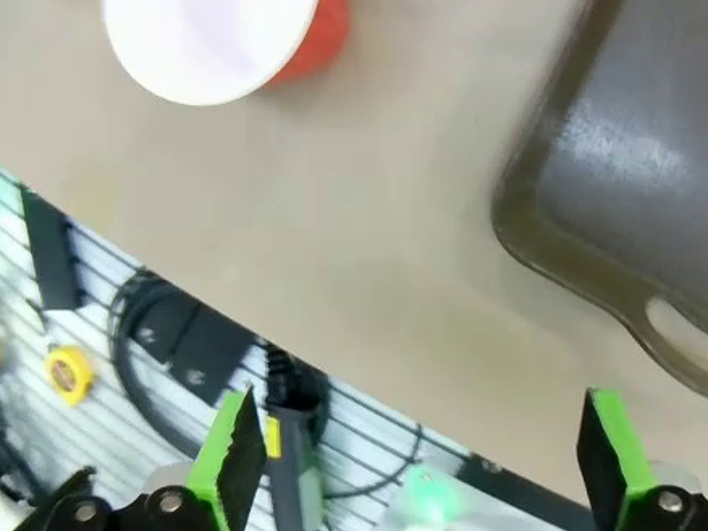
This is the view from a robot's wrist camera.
larger camera distance point (81, 316) or point (387, 254): point (81, 316)
nearer the camera, point (548, 253) or point (177, 162): point (548, 253)
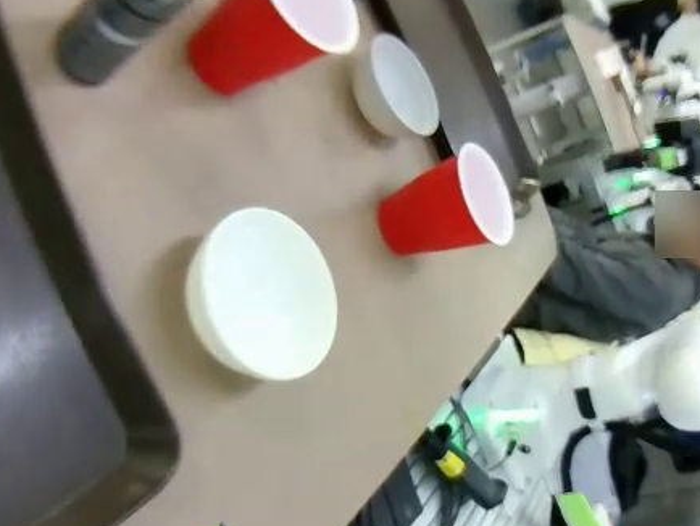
larger camera distance point (528, 494) or point (607, 57): point (607, 57)
nearer the camera, point (307, 204) or point (100, 104): point (100, 104)
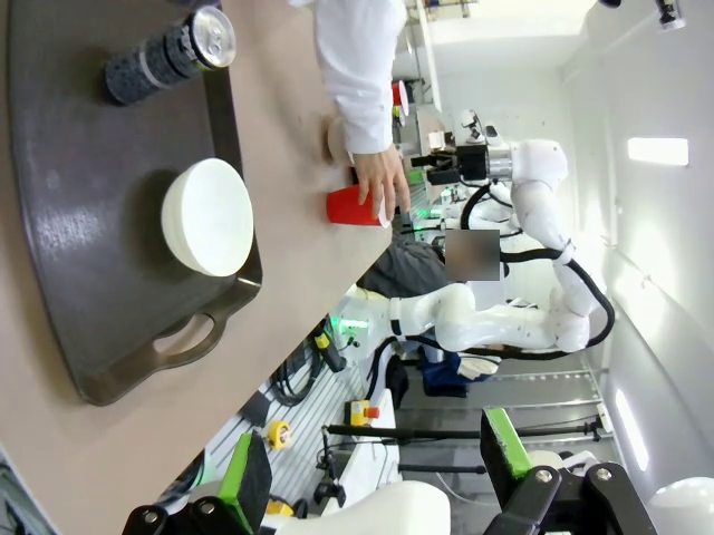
larger camera distance point (81, 436) or point (639, 59): point (639, 59)
nearer the camera, point (406, 414) or point (203, 222): point (203, 222)
